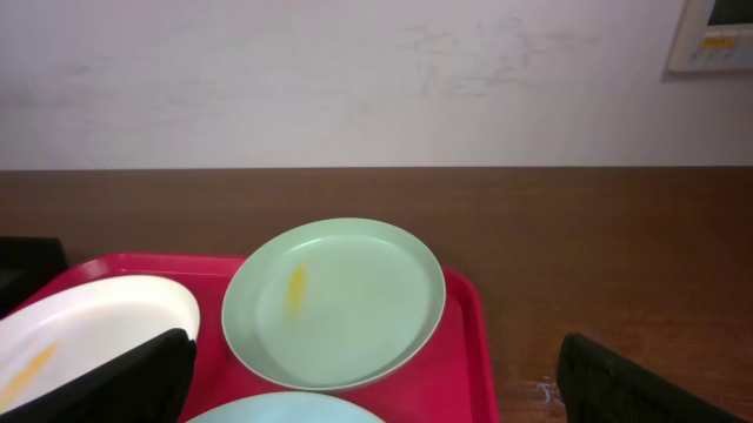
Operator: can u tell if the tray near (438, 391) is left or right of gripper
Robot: Right
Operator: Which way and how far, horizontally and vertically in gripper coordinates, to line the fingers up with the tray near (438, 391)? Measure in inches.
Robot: 1.8 in right / 6.2 in down
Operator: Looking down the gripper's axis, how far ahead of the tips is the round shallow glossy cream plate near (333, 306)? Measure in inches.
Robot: 7.9 in
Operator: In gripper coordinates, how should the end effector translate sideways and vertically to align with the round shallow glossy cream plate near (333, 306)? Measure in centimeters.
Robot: 3.6 cm left / 14.7 cm down
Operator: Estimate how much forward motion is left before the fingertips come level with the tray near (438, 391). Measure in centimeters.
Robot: 12.0 cm
